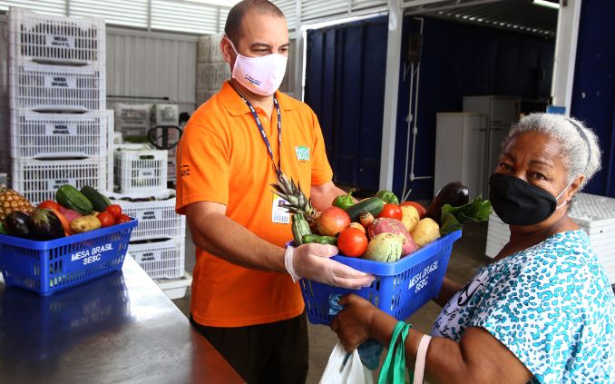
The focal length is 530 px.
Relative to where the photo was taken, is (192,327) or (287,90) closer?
(192,327)

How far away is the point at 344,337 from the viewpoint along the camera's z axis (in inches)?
57.4

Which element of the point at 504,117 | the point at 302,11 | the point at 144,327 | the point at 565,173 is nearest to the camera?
the point at 565,173

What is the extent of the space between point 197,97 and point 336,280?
415 inches

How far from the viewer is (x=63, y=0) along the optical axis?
10055mm

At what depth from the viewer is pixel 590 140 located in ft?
4.84

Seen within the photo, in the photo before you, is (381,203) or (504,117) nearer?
(381,203)

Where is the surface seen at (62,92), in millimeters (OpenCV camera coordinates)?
(-2054, -835, 4422)

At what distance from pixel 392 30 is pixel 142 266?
5.74 m

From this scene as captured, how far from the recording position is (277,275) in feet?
6.51

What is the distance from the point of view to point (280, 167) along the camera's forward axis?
1.99 metres

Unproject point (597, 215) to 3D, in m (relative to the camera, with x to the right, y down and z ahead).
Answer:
(2.51, 0.20, 4.58)

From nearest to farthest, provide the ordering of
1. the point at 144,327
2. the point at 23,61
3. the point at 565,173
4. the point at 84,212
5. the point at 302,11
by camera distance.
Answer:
1. the point at 565,173
2. the point at 144,327
3. the point at 84,212
4. the point at 23,61
5. the point at 302,11

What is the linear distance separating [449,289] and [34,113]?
383 centimetres

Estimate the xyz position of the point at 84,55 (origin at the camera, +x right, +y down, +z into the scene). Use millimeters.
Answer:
(-1891, -1155, 4484)

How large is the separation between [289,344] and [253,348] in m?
0.16

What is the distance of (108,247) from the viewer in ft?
7.23

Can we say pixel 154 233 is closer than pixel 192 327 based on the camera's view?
No

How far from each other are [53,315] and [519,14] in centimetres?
879

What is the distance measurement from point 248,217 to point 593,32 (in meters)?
5.46

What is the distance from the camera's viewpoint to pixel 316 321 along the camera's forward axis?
1.60 meters

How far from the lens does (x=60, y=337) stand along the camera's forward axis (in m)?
1.67

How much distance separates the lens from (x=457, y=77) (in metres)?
9.27
